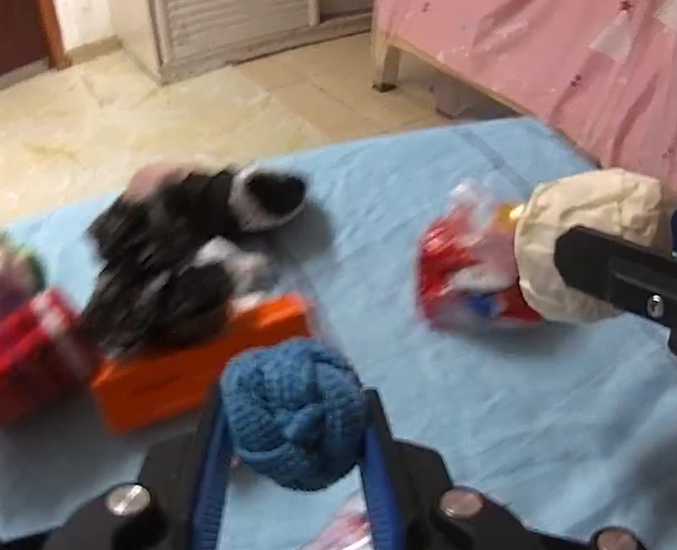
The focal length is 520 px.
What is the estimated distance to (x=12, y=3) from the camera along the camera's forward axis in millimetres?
1821

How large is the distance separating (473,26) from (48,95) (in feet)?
5.79

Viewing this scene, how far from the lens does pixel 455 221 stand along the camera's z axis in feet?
0.81

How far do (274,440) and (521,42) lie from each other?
156.2 centimetres

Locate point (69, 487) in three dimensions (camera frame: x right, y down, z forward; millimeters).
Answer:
(-106, 85, 176)

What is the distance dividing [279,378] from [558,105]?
1.49 meters

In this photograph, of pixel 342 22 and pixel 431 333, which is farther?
pixel 342 22

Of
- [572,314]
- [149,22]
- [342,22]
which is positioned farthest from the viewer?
[342,22]

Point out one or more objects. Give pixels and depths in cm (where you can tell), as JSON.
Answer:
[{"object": "red snack bag", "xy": [464, 277], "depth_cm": 23.3}, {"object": "blue knitted ball", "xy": [290, 413], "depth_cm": 10.2}, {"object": "orange box", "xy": [200, 371]}, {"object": "black crumpled bag", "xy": [158, 282], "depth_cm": 18.1}, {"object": "red striped sock", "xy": [9, 367], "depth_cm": 16.3}, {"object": "wad", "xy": [544, 232], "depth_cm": 15.2}]

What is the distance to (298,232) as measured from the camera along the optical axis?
284 millimetres

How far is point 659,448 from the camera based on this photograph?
0.642 ft

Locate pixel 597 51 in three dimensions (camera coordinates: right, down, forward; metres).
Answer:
(0.711, -0.600, 1.200)

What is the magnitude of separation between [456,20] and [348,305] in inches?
61.14

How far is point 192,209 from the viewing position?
0.25 m

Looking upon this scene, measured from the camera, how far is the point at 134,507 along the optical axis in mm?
71

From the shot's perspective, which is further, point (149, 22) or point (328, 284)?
point (149, 22)

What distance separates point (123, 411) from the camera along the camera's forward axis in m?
0.18

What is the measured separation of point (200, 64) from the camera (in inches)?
79.90
